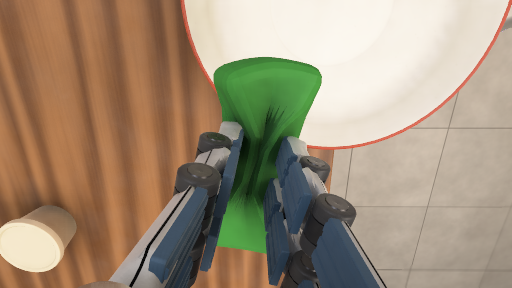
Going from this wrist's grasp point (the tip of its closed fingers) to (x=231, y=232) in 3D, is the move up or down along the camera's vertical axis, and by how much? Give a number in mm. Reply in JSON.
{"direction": "down", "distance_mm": 39}

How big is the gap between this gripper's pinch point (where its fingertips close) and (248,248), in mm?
67

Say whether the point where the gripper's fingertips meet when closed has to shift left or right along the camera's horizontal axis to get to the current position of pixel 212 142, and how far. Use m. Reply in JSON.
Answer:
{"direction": "left", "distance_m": 0.018}

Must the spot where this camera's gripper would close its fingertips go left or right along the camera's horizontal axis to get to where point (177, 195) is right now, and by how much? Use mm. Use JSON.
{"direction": "left", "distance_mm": 24}

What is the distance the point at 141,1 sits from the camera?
0.308 meters

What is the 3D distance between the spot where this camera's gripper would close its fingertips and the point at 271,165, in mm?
20

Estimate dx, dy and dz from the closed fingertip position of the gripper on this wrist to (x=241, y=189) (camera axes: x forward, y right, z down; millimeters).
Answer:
(20, -8, 7)

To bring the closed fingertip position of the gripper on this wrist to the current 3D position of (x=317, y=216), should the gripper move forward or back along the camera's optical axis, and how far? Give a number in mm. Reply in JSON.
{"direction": "back", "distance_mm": 51}

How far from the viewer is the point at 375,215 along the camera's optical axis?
4.478 feet

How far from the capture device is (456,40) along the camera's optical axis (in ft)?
0.942

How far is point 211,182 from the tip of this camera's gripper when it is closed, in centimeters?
5.9

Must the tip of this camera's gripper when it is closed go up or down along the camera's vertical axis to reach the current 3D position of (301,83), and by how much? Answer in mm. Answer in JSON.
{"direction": "up", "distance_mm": 52}

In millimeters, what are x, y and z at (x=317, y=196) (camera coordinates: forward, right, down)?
(101, 22, 19)

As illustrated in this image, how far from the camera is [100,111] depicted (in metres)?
0.356

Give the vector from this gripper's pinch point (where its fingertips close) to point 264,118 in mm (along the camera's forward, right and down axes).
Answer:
(8, 6, -35)

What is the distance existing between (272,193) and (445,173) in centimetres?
141.6

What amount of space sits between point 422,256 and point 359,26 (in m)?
1.552

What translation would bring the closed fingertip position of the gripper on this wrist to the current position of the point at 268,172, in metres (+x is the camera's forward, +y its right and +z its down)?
(0.017, 0.009, -0.004)

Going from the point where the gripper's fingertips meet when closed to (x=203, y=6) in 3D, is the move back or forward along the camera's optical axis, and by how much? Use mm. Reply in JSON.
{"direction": "forward", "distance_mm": 127}

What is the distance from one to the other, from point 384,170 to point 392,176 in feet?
0.171
